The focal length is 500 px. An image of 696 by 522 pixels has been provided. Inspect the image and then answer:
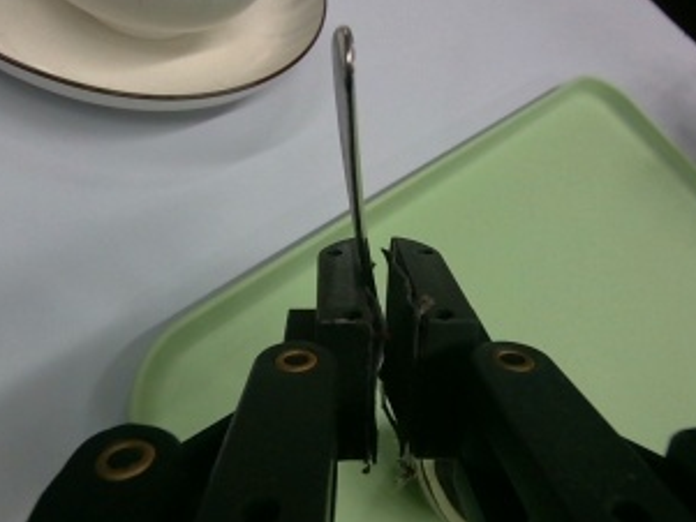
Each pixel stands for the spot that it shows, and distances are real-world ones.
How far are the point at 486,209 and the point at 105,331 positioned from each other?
191 millimetres

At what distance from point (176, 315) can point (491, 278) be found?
148 mm

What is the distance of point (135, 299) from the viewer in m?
0.18

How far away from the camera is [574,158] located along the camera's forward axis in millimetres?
321

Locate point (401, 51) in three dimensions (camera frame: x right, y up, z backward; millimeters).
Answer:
(32, 126, -304)

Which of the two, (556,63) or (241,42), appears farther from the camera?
(556,63)

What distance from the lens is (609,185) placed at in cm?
32.2

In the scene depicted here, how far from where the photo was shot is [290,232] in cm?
21.5

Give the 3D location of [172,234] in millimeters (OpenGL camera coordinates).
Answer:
(-69, 10, -193)

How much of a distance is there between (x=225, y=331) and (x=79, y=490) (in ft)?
0.42

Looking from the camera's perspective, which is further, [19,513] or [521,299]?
[521,299]

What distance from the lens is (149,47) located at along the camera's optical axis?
0.22 meters

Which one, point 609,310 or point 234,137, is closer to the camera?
point 234,137

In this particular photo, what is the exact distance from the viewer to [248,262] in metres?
0.20

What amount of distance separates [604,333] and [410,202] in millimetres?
122

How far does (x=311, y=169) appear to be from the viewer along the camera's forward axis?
23.5 cm

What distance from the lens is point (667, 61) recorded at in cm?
44.8

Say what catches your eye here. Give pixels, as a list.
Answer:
- handle (345,128)
